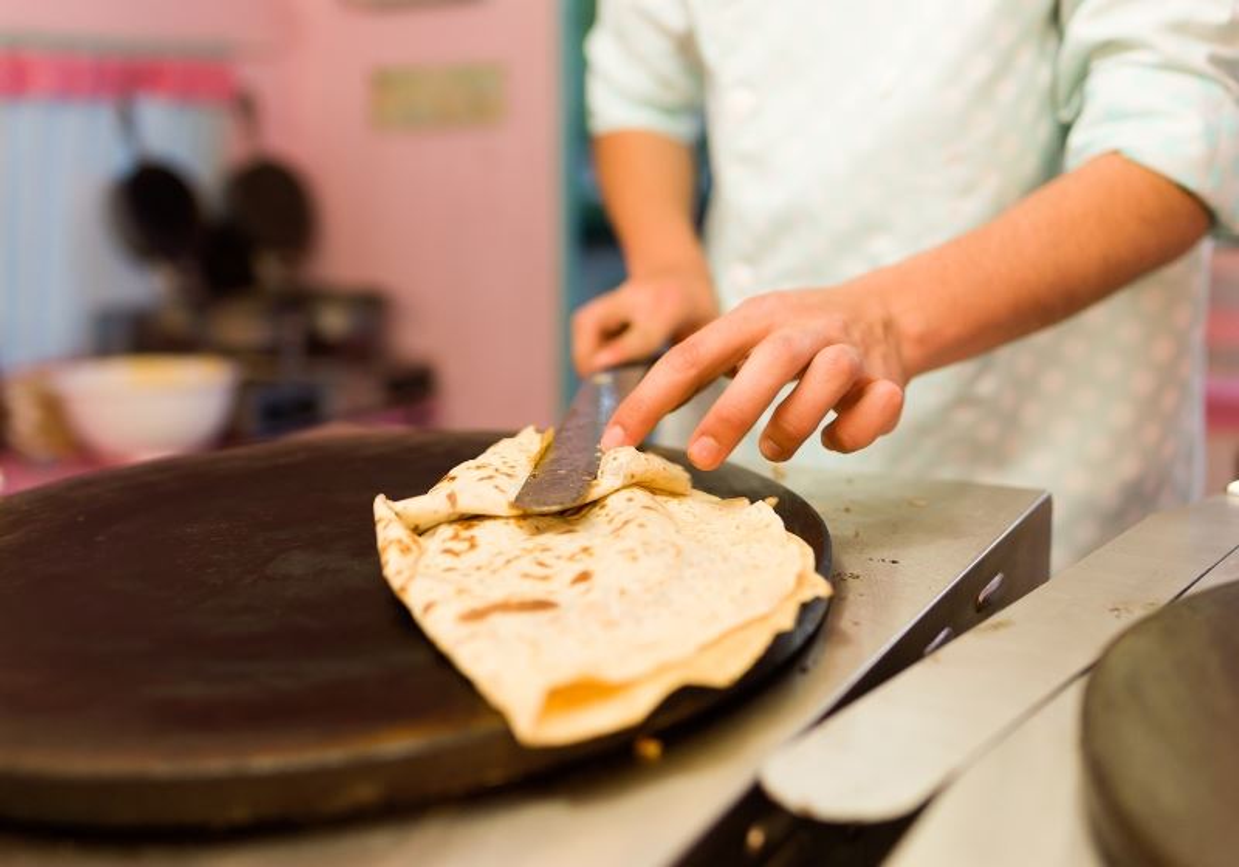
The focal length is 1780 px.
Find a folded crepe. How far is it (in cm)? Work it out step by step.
Location: (592, 585)
Edge pixels: (384, 573), (824, 595)
Apparent size = √((824 − 384)² + (595 − 573)²) = 441 px
Physical size ≈ 24.2 cm
Distance from the camera = focal length × physical size ÷ apparent size = 1780 × 24.2 ÷ 441 = 97.7 cm
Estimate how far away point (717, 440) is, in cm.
109.2
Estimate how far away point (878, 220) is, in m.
1.440
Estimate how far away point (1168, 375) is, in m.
1.461
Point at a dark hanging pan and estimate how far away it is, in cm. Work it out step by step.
Location: (268, 198)
Edge pixels: (237, 96), (291, 267)
Apparent size = √((291 − 237)² + (267 − 96)²) = 179 px
Physical size ≈ 25.7 cm
Distance from the camera = focal length × physical size ÷ apparent size = 1780 × 25.7 ÷ 179 = 255.6 cm
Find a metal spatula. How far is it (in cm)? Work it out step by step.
Location: (578, 442)
Edge pixels: (536, 511), (624, 364)
Apparent size = √((624 − 536)² + (511 − 364)²) = 171 px
Physical size ≈ 10.9 cm
Distance from the camera = focal length × physical size ÷ apparent size = 1780 × 10.9 ÷ 171 = 113.5 cm
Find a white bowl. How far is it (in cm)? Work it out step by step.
Location: (146, 403)
Edge pixels: (62, 406), (234, 398)
Apparent size = √((234 − 62)² + (406 − 398)²) = 172 px
Physical size ≈ 19.2 cm
Distance from the camera = focal length × physical size ÷ apparent size = 1780 × 19.2 ÷ 172 = 198.7 cm
